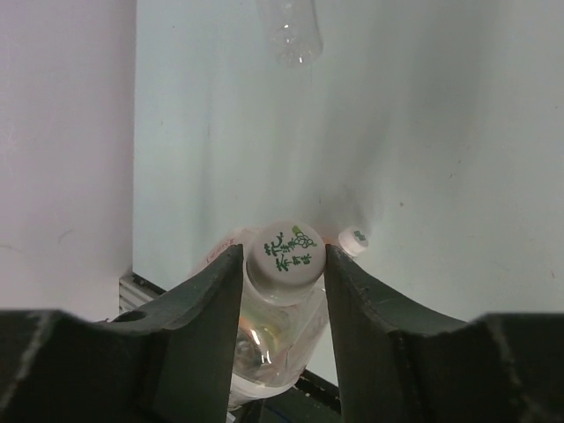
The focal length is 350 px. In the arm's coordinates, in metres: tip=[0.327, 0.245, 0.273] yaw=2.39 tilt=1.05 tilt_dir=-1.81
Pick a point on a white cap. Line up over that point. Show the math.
White cap: at (353, 241)
Spot straight below the gripper: (283, 252)
Gap right in the picture ~ -0.086 m, ignoring height (the point only appears right of the landing spot because of the viewpoint)
Gap up in the picture ~ -0.020 m, ignoring height (the point only appears above the landing spot because of the viewpoint)
Picture right, in the arm's axes = (cos(yaw), sin(yaw)) = (cos(2.39), sin(2.39)) = (-0.731, 0.683)
Picture up, in the arm's axes = (-sin(yaw), cos(yaw)) = (-0.683, -0.731)
Move = gap right * picture right + gap up * picture up = -0.086 * (-0.731, 0.683) + (-0.020) * (-0.683, -0.731) = (0.077, -0.044) m
Target = tip + move = (0.327, 0.245) + (0.077, -0.044) = (0.404, 0.201) m
Length of the move = sqrt(0.077**2 + (-0.044)**2) = 0.089 m
Lined up before the move (within 0.02 m)? 0.089 >= 0.02, so no
